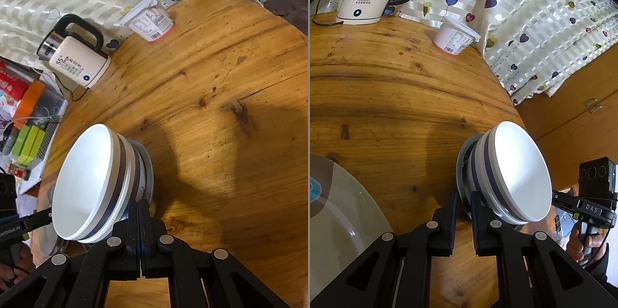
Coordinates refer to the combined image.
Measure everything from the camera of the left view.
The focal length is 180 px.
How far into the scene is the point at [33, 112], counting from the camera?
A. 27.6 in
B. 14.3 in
A. 27.6 in
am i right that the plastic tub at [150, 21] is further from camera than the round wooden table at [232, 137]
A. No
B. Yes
B. Yes
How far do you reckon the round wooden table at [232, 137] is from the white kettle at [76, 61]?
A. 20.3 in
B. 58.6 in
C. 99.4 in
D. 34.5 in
A. 20.3 in
